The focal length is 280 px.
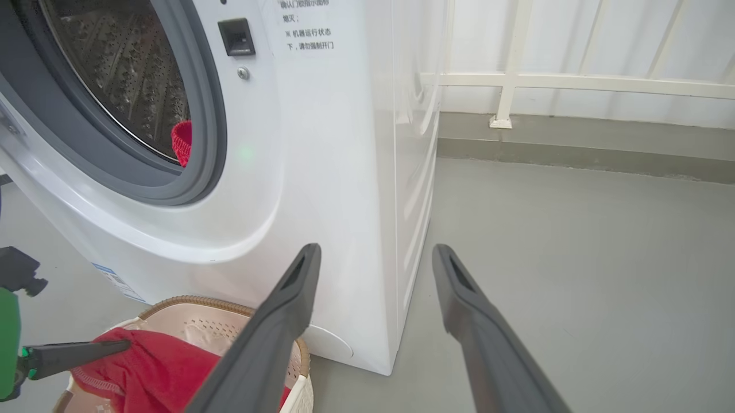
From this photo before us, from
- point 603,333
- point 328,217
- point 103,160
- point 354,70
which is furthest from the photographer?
point 603,333

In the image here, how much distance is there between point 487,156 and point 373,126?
83.0cm

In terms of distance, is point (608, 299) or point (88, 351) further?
point (608, 299)

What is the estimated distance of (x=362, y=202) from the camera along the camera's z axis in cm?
20.5

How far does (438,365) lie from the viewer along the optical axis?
1.440ft

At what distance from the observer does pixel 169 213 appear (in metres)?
0.341

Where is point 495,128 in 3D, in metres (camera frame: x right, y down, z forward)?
(0.439, -0.261, 0.935)

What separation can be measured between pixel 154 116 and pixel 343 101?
1.589ft

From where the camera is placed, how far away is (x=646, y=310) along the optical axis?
1.567 ft

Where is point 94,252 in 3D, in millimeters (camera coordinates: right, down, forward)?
(-468, 81, 471)

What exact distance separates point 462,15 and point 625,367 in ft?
2.997

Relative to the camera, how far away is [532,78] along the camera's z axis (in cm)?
82.3

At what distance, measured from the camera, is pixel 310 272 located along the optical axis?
8.5 centimetres

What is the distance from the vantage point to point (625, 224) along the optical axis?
64.5 centimetres

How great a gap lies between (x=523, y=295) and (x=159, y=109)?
75.2 cm

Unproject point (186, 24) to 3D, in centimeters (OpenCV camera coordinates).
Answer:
(-12.0, -12.2, 18.3)

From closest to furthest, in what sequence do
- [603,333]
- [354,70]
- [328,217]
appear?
1. [354,70]
2. [328,217]
3. [603,333]

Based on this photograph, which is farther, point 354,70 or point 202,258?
point 202,258

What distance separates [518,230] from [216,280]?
0.640m

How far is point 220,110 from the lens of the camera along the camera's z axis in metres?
0.220

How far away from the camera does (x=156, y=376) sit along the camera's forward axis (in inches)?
12.34

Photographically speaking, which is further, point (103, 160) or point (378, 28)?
point (103, 160)

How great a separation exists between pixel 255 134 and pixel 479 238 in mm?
579
